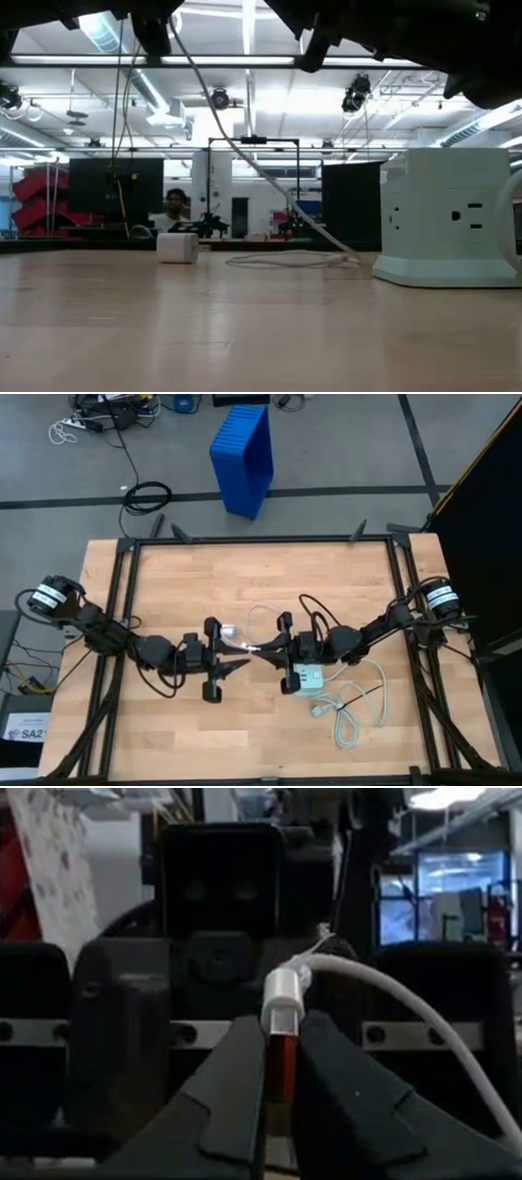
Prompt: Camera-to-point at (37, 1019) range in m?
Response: 0.21

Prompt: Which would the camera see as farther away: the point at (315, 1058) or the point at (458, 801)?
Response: point at (458, 801)

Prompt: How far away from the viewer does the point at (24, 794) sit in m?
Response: 2.20

